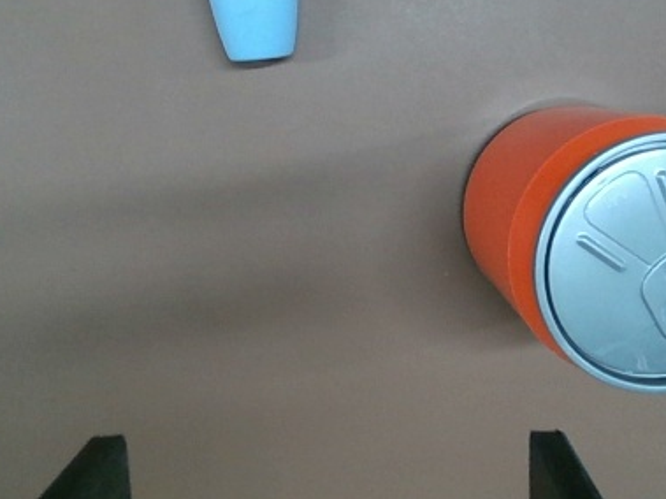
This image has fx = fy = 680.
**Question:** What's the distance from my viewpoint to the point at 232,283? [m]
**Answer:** 0.628

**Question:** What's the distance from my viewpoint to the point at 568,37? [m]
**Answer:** 0.567

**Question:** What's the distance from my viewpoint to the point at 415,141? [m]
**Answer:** 0.593

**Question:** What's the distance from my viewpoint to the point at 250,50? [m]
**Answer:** 0.529

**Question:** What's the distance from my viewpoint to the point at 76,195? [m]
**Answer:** 0.612

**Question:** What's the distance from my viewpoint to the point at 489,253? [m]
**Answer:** 0.516

